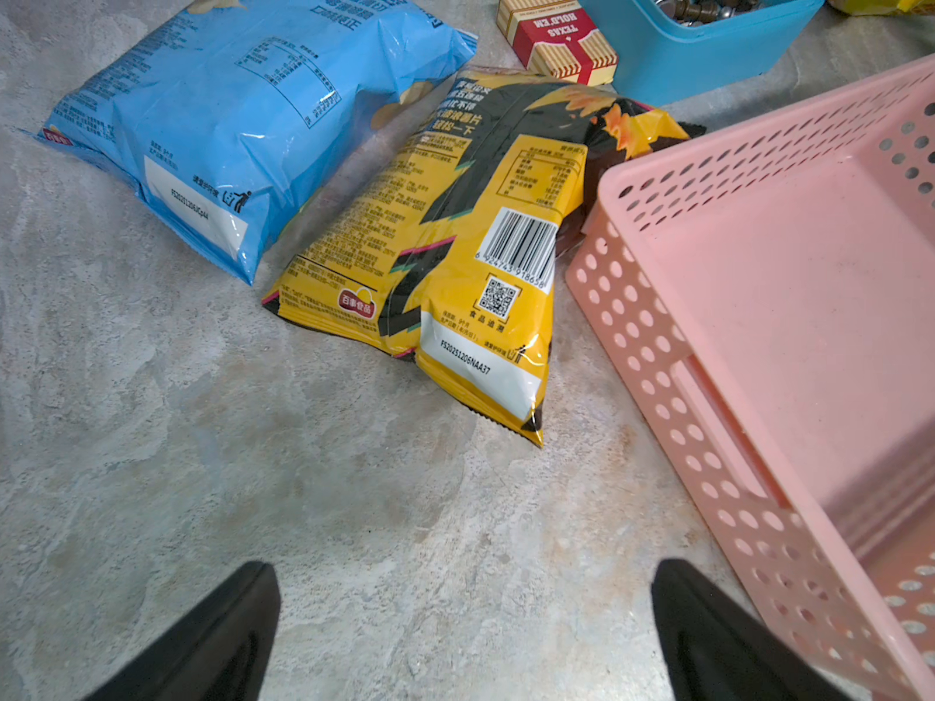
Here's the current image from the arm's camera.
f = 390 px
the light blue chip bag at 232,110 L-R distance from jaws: left: 4.4 in
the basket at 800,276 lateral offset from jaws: right: 10.0 in
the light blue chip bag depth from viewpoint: 7.5 in
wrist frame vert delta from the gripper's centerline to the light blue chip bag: up: 4.0 in
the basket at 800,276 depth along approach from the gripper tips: 9.0 in
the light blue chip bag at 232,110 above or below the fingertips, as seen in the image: above
